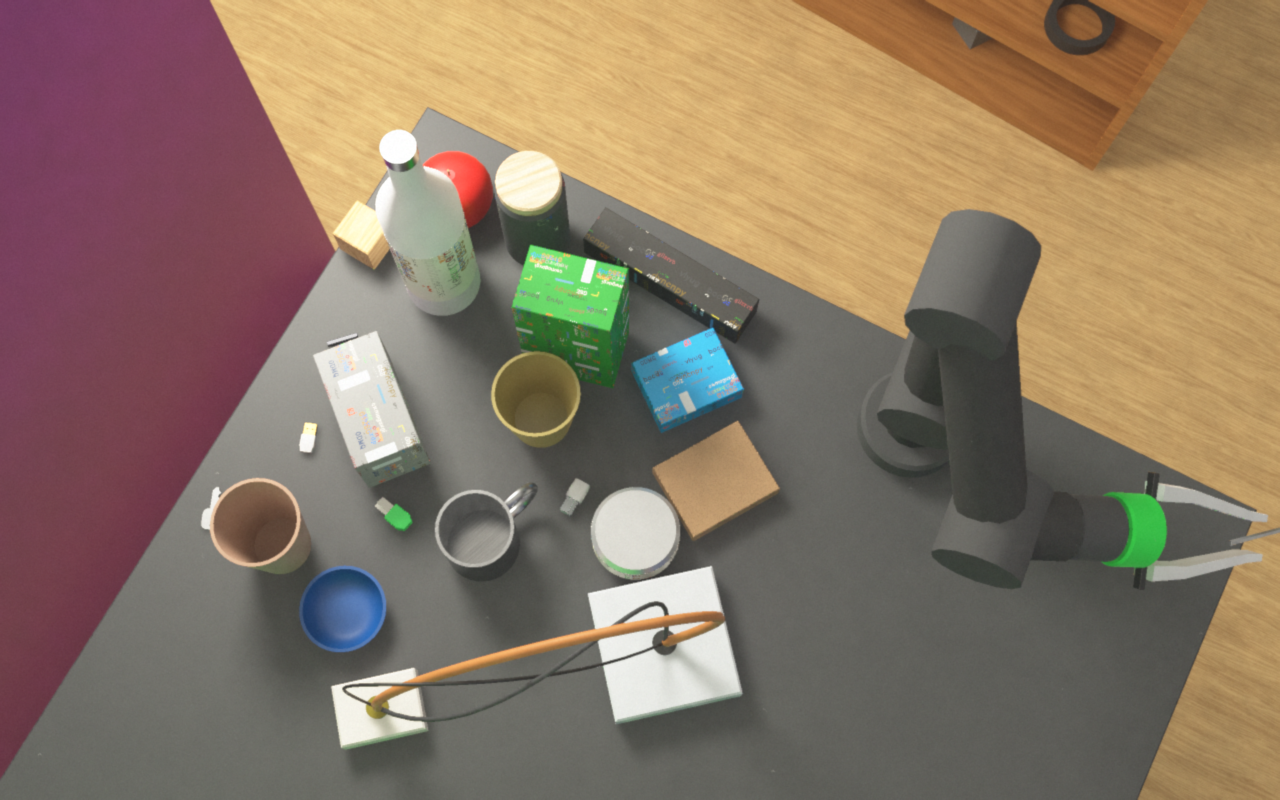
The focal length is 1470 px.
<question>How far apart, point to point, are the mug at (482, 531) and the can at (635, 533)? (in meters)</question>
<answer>From the mug at (482, 531) to the can at (635, 533) it is 0.15 meters.</answer>
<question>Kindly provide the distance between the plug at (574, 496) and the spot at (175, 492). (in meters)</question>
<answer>The actual distance between the plug at (574, 496) and the spot at (175, 492) is close to 0.98 meters.</answer>
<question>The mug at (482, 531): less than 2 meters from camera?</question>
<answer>Yes</answer>
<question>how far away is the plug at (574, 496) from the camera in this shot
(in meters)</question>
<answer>In camera coordinates, the plug at (574, 496) has a depth of 1.43 meters.</answer>
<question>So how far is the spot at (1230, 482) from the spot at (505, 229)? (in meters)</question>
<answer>Between the spot at (1230, 482) and the spot at (505, 229), the distance is 1.34 meters.</answer>
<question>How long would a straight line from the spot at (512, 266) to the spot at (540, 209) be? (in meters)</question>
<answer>The Euclidean distance from the spot at (512, 266) to the spot at (540, 209) measures 0.15 meters.</answer>
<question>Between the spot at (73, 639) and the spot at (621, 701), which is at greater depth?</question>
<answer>When the spot at (73, 639) and the spot at (621, 701) are compared by camera distance, the farther is the spot at (73, 639).</answer>
